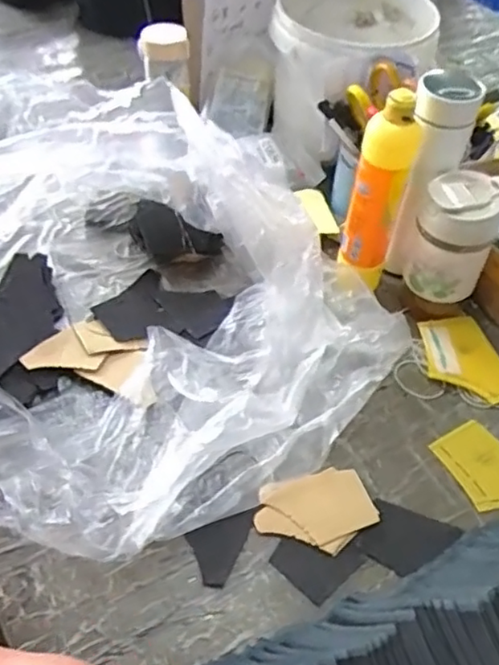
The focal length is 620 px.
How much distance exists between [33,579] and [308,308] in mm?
323

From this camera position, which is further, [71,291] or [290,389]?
[71,291]

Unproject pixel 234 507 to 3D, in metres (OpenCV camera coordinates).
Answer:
(-0.013, 0.151, 0.538)

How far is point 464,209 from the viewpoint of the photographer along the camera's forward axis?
61.1 cm

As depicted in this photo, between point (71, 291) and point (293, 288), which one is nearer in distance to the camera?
point (293, 288)

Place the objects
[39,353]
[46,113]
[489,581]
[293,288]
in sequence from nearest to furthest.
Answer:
1. [489,581]
2. [293,288]
3. [39,353]
4. [46,113]

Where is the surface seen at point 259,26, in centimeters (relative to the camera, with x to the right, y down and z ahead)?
(1.4, -44.2, 90.7)

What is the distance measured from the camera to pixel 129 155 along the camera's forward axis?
0.64 m

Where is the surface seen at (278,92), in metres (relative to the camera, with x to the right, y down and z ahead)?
(0.039, -0.325, 0.849)

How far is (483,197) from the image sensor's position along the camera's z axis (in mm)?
620

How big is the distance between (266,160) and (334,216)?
0.12m

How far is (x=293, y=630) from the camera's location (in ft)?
1.57

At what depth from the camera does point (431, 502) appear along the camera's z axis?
0.56 metres

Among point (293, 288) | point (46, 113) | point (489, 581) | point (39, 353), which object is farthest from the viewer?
point (46, 113)

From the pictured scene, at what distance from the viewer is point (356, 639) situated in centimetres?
46.6

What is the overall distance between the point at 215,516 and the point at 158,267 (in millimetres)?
320

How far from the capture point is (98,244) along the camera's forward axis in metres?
0.76

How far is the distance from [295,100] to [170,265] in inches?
11.05

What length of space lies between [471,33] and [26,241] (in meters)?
0.98

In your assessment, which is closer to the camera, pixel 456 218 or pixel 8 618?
pixel 8 618

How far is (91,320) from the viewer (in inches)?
26.51

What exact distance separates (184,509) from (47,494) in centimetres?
11.2

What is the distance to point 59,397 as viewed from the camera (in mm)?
605
